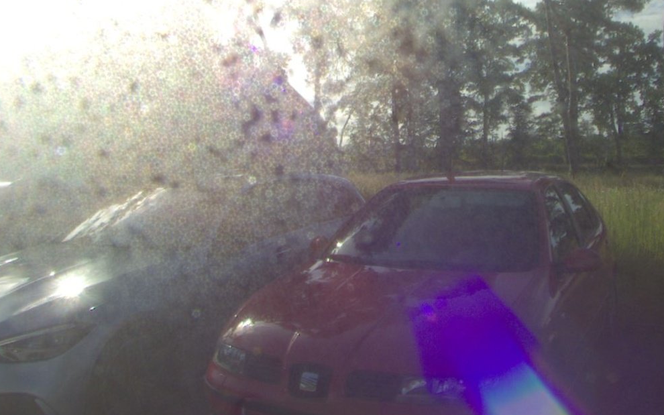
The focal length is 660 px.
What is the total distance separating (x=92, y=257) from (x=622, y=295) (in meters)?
4.47

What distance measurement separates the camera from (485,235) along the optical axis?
5.64 metres

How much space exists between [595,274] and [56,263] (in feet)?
10.9

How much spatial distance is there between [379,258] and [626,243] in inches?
208

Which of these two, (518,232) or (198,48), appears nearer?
(518,232)

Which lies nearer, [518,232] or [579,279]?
[579,279]

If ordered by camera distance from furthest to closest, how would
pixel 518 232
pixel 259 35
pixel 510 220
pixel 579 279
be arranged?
pixel 259 35, pixel 518 232, pixel 510 220, pixel 579 279

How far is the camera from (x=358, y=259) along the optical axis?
401 centimetres

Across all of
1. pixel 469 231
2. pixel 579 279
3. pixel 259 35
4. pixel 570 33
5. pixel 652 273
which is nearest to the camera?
pixel 579 279

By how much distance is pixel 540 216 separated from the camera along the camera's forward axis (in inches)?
180

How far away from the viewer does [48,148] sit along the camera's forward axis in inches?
2556

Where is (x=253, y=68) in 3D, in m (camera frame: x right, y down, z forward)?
(-1.80, -3.06, 14.98)

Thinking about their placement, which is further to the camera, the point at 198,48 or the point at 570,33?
the point at 570,33

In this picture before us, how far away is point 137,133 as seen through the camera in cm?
2783

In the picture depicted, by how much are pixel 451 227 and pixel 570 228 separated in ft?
3.16

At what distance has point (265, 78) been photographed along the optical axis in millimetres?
14849

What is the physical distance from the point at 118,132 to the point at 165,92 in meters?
15.6

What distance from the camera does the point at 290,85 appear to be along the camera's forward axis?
14897mm

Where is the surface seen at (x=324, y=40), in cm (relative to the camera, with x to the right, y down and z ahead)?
(-15, -337, 1369)

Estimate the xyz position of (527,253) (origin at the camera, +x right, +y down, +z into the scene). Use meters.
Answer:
(1.39, 0.32, 4.68)

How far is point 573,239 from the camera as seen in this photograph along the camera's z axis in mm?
4170

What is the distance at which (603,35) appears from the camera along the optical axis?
51778 millimetres

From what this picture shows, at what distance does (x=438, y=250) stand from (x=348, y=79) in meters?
54.5
